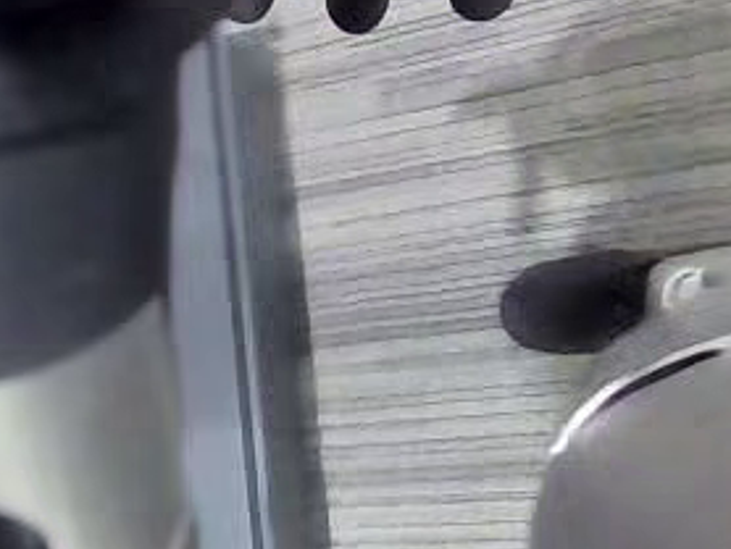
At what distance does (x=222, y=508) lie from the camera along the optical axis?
51.0 centimetres

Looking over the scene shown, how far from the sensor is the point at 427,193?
2.055ft

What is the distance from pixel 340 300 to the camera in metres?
0.643

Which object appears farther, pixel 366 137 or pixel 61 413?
pixel 366 137

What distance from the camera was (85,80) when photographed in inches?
2.02

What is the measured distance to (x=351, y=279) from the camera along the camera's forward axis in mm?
640

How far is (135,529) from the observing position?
0.246ft

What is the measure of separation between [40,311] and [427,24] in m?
0.602

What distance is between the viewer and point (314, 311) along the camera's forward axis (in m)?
0.648

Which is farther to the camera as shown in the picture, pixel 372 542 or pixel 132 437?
pixel 372 542

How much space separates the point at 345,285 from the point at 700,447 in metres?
0.488

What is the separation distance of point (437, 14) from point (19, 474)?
0.603 metres

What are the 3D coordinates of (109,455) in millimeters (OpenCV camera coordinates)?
(-22, 16, 69)

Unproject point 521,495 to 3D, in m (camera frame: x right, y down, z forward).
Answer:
(0.108, 0.154, 0.619)

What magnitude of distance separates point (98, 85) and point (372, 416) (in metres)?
0.600

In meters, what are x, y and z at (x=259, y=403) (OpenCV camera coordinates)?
(-0.068, 0.080, 0.511)

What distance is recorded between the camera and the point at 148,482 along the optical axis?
0.074m

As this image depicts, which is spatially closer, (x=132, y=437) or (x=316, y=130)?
(x=132, y=437)

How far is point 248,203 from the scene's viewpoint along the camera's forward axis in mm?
521

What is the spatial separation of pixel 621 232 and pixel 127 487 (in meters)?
0.566

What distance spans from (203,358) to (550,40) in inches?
13.56
